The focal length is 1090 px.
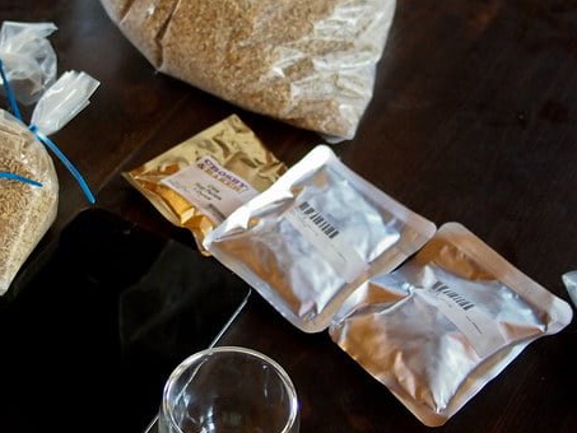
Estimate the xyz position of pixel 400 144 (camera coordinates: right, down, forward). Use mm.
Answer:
(95, -62, 928)

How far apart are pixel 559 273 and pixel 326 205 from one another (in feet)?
0.60

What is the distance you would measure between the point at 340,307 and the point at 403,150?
0.60ft

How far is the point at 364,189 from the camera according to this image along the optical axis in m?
0.87

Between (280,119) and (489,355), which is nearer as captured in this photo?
(489,355)

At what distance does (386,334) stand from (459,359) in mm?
52

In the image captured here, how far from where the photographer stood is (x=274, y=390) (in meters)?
0.74

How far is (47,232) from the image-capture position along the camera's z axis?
0.84 metres

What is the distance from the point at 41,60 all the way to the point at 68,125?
6 centimetres

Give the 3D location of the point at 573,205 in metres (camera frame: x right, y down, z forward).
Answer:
(0.23, -0.01, 0.89)

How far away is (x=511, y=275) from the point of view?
823 millimetres

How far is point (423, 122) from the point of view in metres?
0.95

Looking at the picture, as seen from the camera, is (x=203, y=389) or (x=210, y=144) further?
(x=210, y=144)

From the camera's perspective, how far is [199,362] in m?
0.74

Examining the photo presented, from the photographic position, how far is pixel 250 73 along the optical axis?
2.95ft

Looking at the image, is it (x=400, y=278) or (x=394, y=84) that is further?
(x=394, y=84)

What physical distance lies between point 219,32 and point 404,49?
0.20 metres

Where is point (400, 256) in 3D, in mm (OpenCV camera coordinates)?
(84, 29, 833)

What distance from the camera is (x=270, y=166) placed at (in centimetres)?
89

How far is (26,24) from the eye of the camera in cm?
94

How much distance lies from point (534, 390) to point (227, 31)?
37cm
